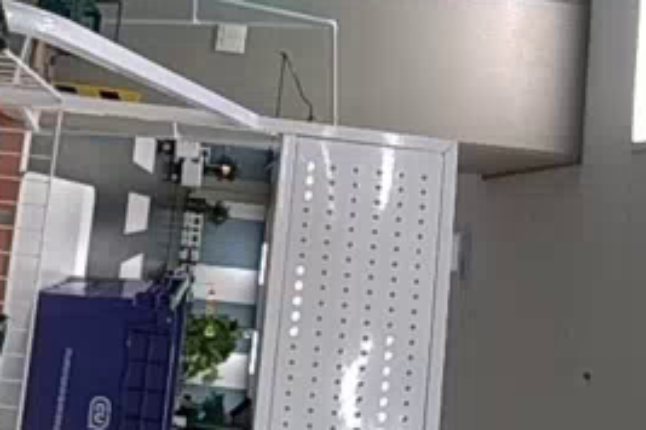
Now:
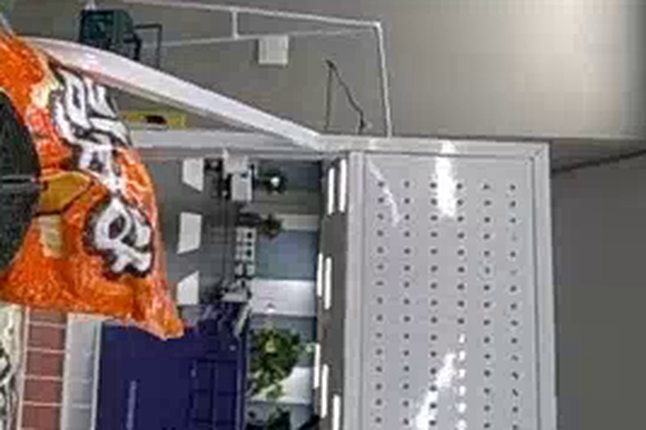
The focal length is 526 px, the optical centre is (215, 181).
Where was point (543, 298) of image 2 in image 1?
[441, 276]
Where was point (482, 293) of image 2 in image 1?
[390, 270]
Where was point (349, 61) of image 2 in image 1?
[303, 56]
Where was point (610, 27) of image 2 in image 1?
[543, 47]
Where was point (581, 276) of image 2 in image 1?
[500, 276]
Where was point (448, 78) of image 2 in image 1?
[395, 81]
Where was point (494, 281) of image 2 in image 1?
[401, 260]
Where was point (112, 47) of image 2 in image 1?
[70, 16]
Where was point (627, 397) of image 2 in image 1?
[528, 387]
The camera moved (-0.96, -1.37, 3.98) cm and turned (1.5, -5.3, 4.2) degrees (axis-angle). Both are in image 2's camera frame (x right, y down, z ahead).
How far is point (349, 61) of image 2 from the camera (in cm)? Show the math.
Same point in image 1: (303, 56)
Lens distortion: small
Corrected for the turn = (303, 56) rotated by (-1.5, 5.3, -4.2) degrees = (344, 60)
Shift in x = 344 − 349 = -5 px, too small to triangulate
Depth by eye ≈ 218.6 cm
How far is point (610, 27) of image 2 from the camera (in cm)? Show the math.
Same point in image 1: (543, 47)
Lens distortion: small
Corrected for the turn = (543, 47) rotated by (-1.5, 5.3, -4.2) degrees = (601, 27)
Shift in x = 601 − 610 = -9 px, too small to triangulate
Depth by eye ≈ 207.4 cm
